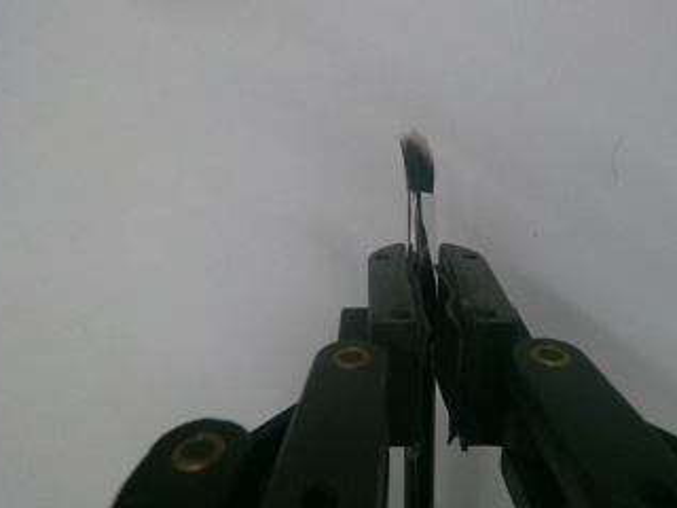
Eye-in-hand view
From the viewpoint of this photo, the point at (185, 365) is 153 millimetres away.
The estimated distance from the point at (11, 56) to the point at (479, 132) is 189 millimetres.
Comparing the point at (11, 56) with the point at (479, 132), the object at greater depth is the point at (11, 56).
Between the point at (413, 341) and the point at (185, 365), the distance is 102 millimetres.
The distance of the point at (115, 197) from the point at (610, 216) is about 172 millimetres.
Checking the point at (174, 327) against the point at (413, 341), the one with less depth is the point at (413, 341).
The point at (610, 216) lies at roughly 143 millimetres from the camera.
